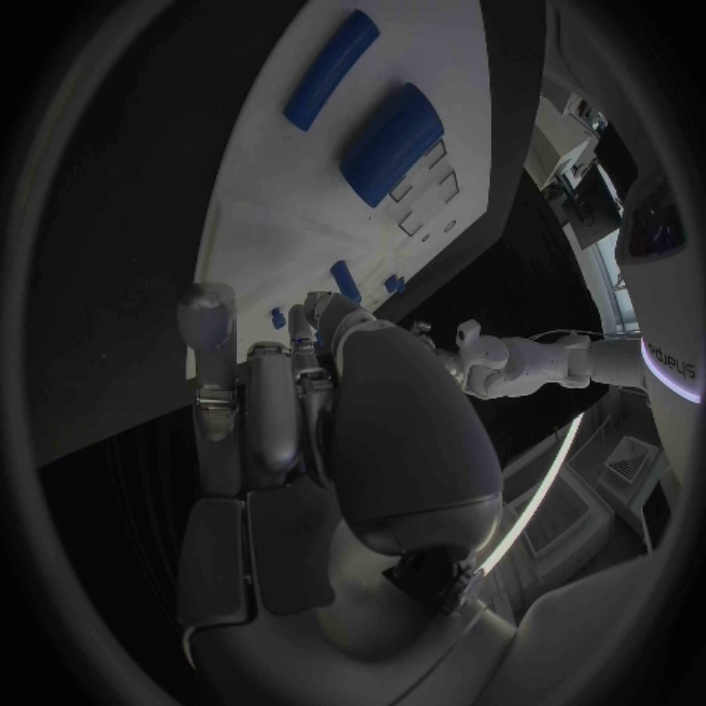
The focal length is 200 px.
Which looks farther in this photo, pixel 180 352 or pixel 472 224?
pixel 472 224

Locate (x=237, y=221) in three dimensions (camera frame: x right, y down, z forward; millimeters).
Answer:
(-63, -60, 94)

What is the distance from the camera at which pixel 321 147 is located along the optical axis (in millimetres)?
89

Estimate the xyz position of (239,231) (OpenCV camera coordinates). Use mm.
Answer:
(-65, -57, 99)

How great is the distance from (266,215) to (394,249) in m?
0.19

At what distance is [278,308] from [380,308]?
0.31 m

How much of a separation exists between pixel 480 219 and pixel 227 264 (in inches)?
17.24

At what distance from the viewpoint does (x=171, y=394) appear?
0.22 m

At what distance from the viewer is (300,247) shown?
14.0 centimetres

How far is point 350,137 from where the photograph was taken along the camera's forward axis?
0.299 feet

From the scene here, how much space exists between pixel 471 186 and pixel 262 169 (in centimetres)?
25.2

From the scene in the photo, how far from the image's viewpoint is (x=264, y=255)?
0.407ft

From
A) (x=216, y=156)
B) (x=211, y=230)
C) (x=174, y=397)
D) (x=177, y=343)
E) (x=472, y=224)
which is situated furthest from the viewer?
(x=472, y=224)

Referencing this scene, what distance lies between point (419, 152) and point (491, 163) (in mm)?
196

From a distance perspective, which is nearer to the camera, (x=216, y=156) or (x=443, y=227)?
(x=216, y=156)

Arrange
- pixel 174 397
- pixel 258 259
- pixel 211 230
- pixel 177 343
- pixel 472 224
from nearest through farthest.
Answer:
pixel 211 230 → pixel 258 259 → pixel 177 343 → pixel 174 397 → pixel 472 224

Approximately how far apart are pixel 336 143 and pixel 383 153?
28 millimetres

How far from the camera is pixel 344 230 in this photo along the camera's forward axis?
0.545 ft

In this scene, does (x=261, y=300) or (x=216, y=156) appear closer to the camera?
(x=216, y=156)

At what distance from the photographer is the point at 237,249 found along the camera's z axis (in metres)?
0.11

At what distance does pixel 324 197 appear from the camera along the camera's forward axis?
0.12 m

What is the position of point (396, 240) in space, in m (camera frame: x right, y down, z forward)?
(0.060, -0.111, 0.227)

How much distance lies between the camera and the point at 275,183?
0.302 feet
